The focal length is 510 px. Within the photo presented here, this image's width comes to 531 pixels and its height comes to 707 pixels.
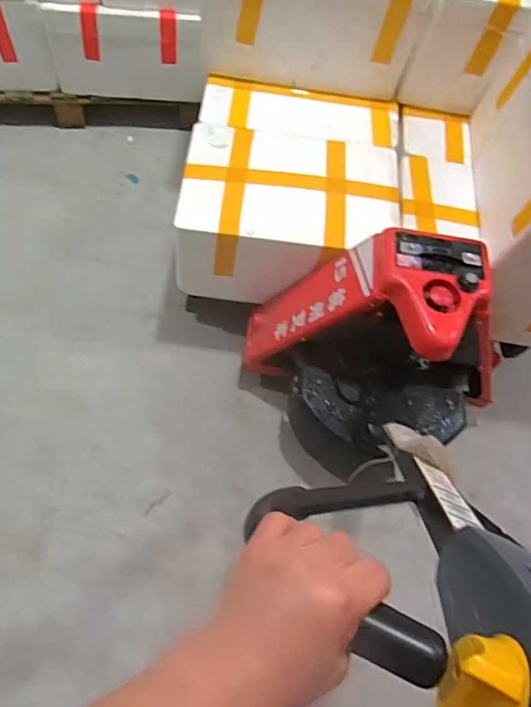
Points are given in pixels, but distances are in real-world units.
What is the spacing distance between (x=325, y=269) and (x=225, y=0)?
0.705 m

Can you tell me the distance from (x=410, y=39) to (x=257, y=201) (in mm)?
567

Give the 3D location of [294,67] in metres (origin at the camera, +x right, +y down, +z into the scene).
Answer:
(0.074, -0.761, 1.349)

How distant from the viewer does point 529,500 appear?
1.491m

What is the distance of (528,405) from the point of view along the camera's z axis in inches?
64.23

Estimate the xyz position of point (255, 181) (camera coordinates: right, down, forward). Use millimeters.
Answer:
(-27, -426, 1249)

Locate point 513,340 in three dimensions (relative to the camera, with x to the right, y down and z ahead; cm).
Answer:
(70.6, -4.0, 152.1)

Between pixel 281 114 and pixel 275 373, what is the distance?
703mm

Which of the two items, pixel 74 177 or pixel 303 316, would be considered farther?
pixel 74 177

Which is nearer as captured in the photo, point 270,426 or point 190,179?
point 190,179

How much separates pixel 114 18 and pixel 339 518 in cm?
163.5

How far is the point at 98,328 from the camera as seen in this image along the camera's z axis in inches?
56.89

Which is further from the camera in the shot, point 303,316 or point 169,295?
point 169,295

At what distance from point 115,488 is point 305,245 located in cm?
79.8

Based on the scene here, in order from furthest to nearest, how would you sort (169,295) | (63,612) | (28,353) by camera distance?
1. (169,295)
2. (28,353)
3. (63,612)

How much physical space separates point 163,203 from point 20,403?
83.6 cm

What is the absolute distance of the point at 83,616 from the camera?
1.204m

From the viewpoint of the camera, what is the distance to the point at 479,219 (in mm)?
1318

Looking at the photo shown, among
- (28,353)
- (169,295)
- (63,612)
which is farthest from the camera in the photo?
(169,295)

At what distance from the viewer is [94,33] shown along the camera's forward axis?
5.118 ft

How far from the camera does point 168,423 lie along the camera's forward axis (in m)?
1.426

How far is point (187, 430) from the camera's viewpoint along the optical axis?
4.717ft

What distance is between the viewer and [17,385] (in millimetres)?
1322
